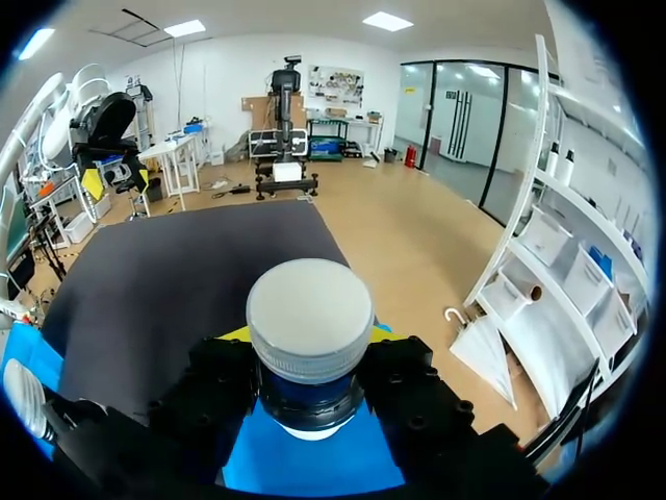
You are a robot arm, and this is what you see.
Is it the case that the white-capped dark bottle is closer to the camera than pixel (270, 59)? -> Yes.
